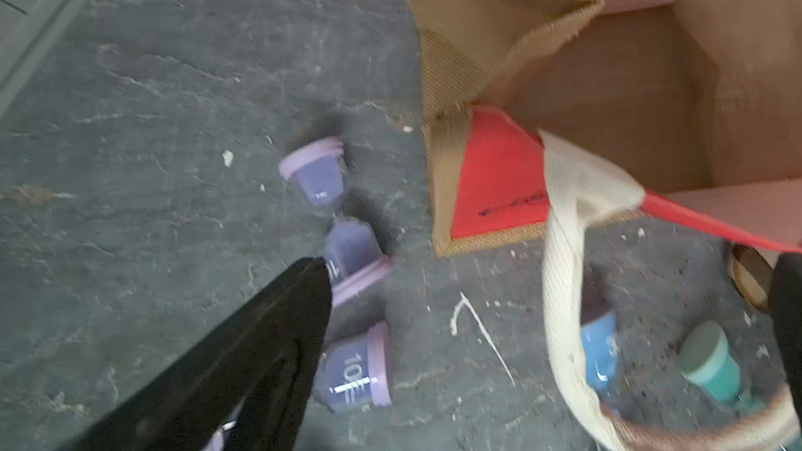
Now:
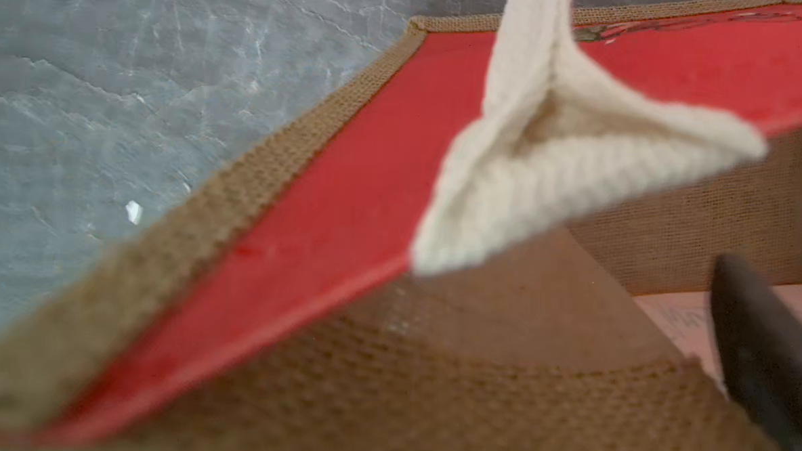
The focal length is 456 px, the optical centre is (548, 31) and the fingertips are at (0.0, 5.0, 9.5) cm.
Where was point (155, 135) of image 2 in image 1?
[247, 104]
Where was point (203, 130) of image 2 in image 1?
[282, 100]
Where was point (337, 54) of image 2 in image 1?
[376, 46]
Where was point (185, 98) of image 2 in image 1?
[269, 78]
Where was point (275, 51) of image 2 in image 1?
[333, 46]
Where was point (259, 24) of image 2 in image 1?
[322, 29]
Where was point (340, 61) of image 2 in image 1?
[377, 51]
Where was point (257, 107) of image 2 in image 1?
[319, 83]
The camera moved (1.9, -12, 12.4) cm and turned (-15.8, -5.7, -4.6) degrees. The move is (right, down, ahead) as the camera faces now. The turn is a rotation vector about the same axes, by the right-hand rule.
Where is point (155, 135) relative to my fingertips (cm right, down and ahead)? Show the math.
Same point in image 1: (247, 104)
Lens distortion: small
With the camera's turn undone = (247, 104) rotated by (15.8, 5.7, 4.6) degrees = (308, -44)
Shift in y = -44 - 135 = -179 px
Pixels from centre = -44 - 31 = -75 px
Depth = (focal length * move down - pixels from centre * move ahead) / shift = (456 * (-12) - (-75) * 12.4) / (-179) = (-5472 - (-930)) / (-179) = -4542 / (-179) = 25.4 cm
Right of the camera ≈ -22.0 cm
Down from the camera ≈ 5.5 cm
From the fingertips = (right, down, depth) - fingertips = (-22.0, 5.5, 25.4) - (0.0, 5.0, 9.5) = (-22.0, 0.5, 15.9) cm
Between the fingers? no
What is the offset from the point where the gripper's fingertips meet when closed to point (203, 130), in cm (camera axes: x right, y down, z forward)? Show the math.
Same point in image 1: (282, 100)
Lens distortion: small
With the camera's turn undone = (282, 100) rotated by (15.8, 5.7, 4.6) degrees = (340, -46)
Shift in y = -46 - 130 = -176 px
Pixels from centre = -46 - 31 = -77 px
Depth = (focal length * move down - pixels from centre * move ahead) / shift = (456 * (-12) - (-77) * 12.4) / (-176) = (-5472 - (-954.8)) / (-176) = -4517.2 / (-176) = 25.7 cm
Right of the camera ≈ -19.5 cm
Down from the camera ≈ 5.3 cm
From the fingertips = (right, down, depth) - fingertips = (-19.5, 5.3, 25.7) - (0.0, 5.0, 9.5) = (-19.5, 0.3, 16.2) cm
Between the fingers? no
